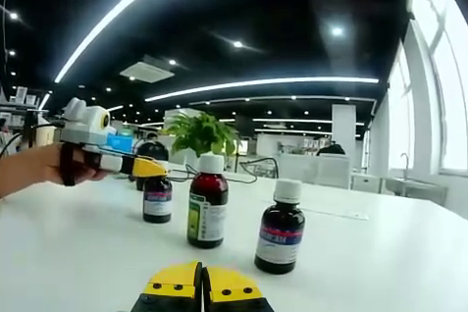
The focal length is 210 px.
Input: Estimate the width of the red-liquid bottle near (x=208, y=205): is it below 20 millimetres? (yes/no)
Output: No.
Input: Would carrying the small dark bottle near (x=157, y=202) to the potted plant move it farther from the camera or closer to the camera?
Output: farther
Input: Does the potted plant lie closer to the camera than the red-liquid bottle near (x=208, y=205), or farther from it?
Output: farther
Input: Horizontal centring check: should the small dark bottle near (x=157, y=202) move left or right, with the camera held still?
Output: right
